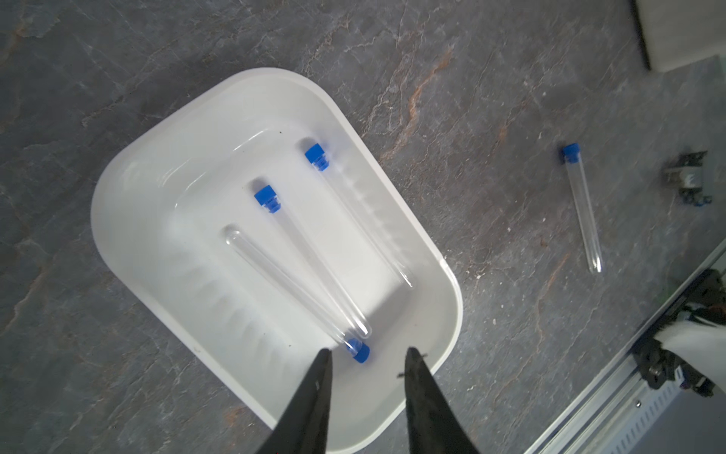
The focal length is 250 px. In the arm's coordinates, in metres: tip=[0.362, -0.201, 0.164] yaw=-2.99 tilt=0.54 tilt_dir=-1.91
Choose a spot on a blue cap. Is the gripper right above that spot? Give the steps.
Blue cap: at (266, 196)
Spot straight below the gripper: (323, 279)
Error right in the picture ≈ -0.049 m
Error up in the picture ≈ 0.070 m
Picture right, in the arm's axes = (cos(yaw), sin(yaw)) = (cos(-2.99), sin(-2.99)) = (-0.989, -0.151)
Picture up, in the arm's axes = (-sin(yaw), cos(yaw)) = (0.151, -0.989)
Move = error right × picture right + error up × picture up = -0.049 × (-0.989, -0.151) + 0.070 × (0.151, -0.989) = (0.059, -0.062) m
New position = tip + move = (0.362, -0.201) + (0.059, -0.062) = (0.421, -0.263) m
Length of the move = √(0.059² + (-0.062)²) = 0.086 m
Lined up (within 0.02 m)? 0.086 ≥ 0.02, so no
